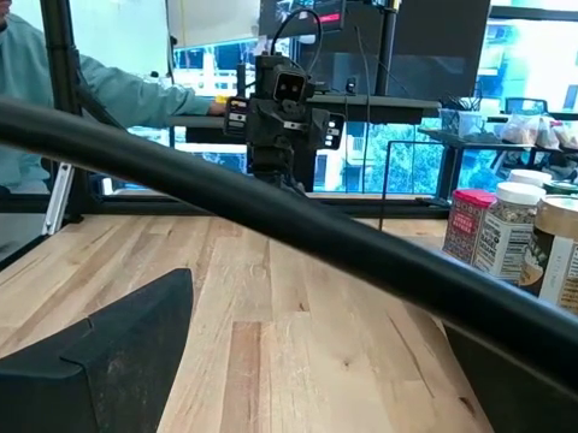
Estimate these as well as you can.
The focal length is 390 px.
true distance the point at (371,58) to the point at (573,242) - 1395mm
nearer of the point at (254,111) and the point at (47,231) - the point at (254,111)
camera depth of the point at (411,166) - 3026mm
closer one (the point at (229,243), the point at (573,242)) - the point at (573,242)
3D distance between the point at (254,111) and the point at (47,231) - 410mm
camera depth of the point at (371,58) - 1562mm
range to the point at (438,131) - 2513mm
